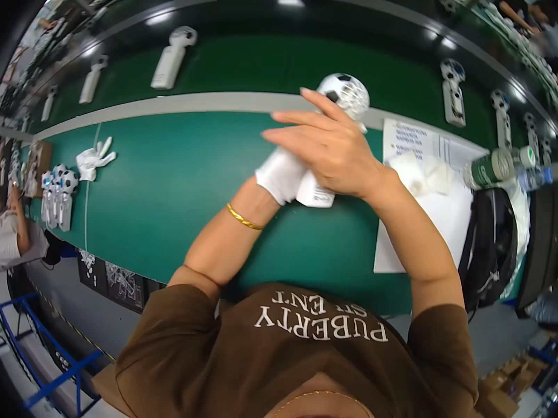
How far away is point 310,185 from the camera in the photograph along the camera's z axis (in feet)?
0.849

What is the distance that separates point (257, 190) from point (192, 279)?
0.474 ft

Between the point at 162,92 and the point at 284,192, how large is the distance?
375mm

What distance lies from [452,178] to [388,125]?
17.6cm

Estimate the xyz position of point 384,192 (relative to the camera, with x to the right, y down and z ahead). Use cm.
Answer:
(12.2, -2.0, 22.8)

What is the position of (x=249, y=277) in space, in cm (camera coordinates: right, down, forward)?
(-5.3, 11.9, 35.6)

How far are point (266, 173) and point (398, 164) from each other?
23.2cm

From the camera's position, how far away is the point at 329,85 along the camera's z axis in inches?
8.29

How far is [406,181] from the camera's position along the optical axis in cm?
32.0

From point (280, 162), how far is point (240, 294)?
0.806ft

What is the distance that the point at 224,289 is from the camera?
0.356 m

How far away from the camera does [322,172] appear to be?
0.209m

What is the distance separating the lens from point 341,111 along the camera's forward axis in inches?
8.18

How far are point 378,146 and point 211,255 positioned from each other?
325mm

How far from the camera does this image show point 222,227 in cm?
27.6

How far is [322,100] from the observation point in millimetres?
204

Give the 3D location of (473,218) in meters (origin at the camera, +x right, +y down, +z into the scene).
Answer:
(0.419, 0.019, 0.317)

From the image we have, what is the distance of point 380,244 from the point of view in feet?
1.112
